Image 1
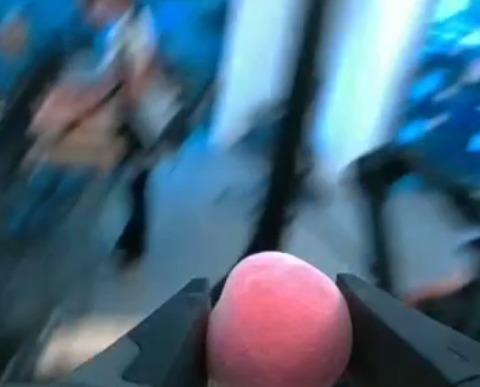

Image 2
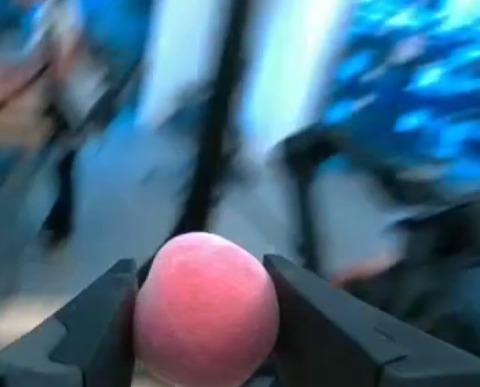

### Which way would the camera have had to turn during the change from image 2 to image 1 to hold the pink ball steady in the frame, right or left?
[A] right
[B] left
[A]

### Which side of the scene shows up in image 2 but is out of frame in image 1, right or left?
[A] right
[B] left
[A]

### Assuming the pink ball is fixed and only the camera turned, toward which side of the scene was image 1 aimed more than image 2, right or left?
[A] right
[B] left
[B]

